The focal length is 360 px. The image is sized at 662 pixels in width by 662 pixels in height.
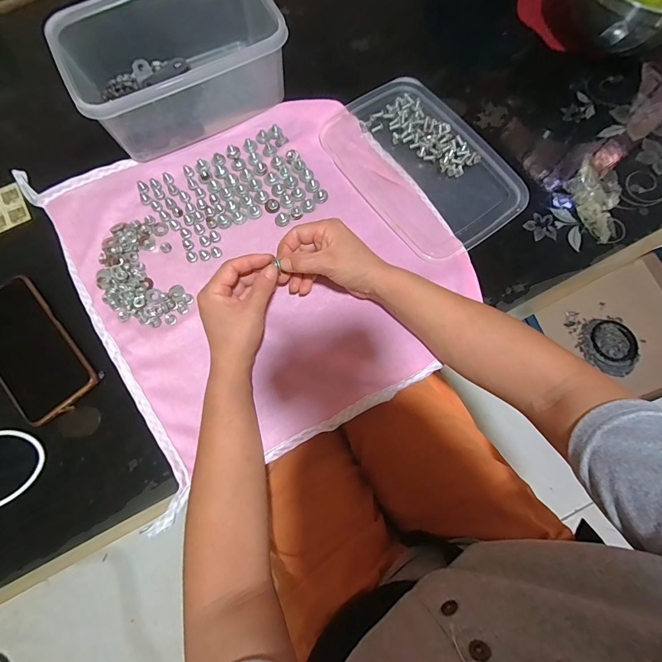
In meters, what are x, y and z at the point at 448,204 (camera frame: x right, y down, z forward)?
(0.141, -0.153, 0.430)

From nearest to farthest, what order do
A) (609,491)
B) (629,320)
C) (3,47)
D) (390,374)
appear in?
(609,491) → (390,374) → (3,47) → (629,320)

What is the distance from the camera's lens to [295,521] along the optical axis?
39.8cm

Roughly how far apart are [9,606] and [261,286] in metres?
0.85

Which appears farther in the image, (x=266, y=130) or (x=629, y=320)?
(x=629, y=320)

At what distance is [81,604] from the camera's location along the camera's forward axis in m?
0.69

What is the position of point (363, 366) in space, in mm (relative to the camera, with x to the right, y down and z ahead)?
(34, 37, 380)

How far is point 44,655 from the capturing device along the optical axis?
0.66 meters

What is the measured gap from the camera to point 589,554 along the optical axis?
24.5cm

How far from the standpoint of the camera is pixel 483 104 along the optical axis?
0.48 meters

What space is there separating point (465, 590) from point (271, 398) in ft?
0.76

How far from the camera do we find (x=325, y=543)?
391 millimetres

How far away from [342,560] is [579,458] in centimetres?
25.8

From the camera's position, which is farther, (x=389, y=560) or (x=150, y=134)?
(x=150, y=134)

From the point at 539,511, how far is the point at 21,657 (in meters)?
0.93

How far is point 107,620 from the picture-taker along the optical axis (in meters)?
0.68

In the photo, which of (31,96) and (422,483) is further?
(31,96)

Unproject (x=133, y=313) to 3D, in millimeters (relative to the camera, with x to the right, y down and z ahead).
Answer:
(-219, -20, 396)

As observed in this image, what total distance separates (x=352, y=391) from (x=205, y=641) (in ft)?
0.75

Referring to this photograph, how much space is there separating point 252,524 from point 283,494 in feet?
0.32

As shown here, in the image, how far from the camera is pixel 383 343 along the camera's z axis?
388mm

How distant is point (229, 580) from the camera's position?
0.28 m

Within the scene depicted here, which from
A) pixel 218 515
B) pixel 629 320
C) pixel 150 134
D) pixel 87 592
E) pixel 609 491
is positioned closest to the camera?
pixel 609 491
